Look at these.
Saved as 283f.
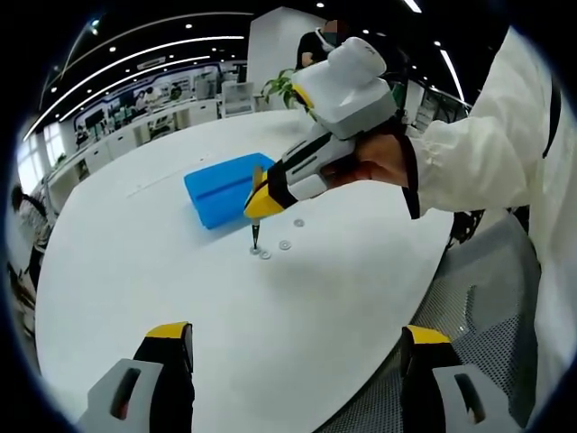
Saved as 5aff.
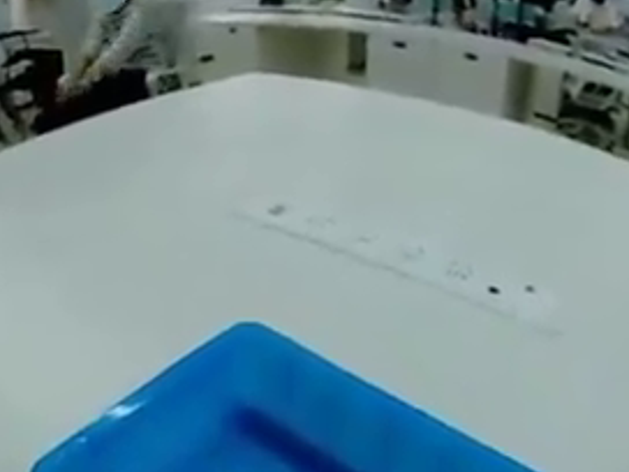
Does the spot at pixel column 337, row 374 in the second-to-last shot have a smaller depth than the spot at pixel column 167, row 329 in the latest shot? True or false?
true
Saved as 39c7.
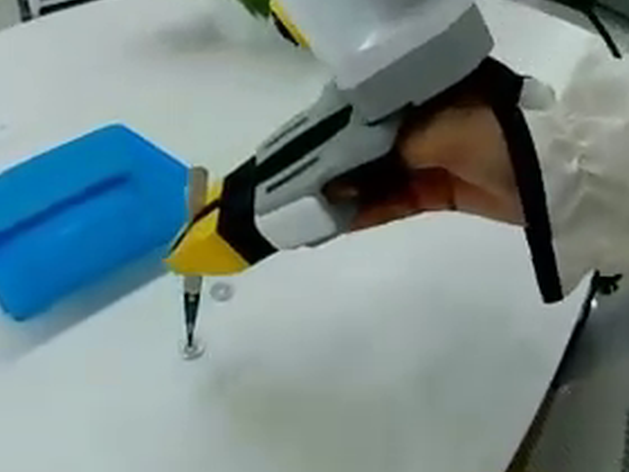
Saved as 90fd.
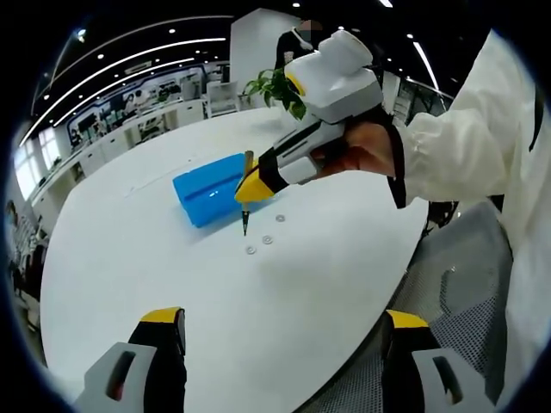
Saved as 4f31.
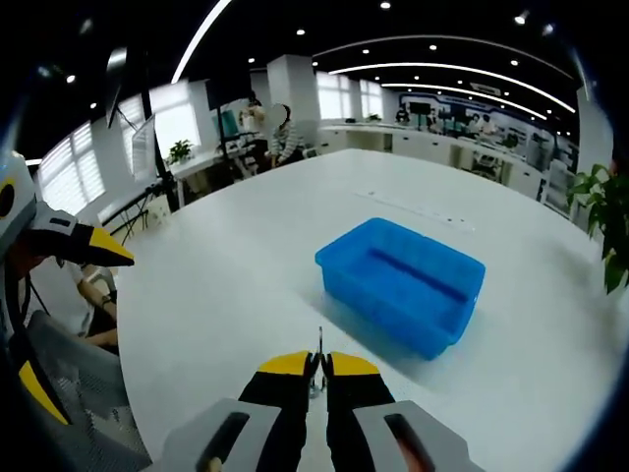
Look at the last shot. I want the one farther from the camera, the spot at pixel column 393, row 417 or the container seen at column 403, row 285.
container seen at column 403, row 285
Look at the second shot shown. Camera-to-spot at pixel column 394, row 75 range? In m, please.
2.515
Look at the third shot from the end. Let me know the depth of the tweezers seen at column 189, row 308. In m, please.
0.266
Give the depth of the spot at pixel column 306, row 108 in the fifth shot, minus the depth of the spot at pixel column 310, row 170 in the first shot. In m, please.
3.290
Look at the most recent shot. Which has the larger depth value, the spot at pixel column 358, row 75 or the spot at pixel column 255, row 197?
spot at pixel column 358, row 75
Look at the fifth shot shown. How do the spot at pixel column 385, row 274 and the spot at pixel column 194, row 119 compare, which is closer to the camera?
spot at pixel column 385, row 274
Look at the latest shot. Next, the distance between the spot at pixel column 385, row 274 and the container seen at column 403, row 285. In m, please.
0.030
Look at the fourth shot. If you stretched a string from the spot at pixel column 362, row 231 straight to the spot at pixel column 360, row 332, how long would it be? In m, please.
0.176
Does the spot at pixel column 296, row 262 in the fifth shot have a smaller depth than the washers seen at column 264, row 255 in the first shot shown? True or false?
false
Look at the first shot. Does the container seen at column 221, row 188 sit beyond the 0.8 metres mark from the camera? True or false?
false
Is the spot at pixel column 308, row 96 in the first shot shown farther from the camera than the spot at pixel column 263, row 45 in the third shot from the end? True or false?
false
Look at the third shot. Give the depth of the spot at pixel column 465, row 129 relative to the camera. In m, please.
0.184
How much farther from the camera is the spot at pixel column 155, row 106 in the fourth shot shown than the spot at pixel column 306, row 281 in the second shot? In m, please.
2.576
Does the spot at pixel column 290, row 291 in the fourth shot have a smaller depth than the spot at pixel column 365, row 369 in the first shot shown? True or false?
false
